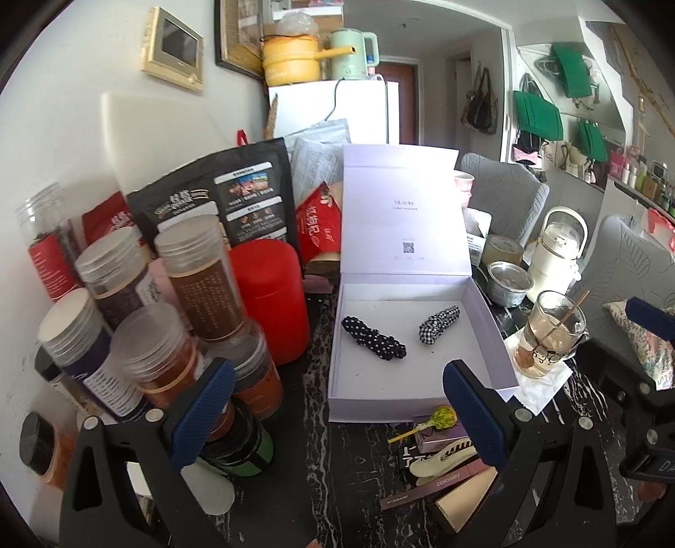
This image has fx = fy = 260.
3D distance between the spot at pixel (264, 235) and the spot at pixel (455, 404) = 336 mm.
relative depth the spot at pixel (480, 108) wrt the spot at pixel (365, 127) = 660 mm.
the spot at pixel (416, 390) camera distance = 297 mm.
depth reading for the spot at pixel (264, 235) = 363 mm.
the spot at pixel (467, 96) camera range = 1663 mm.
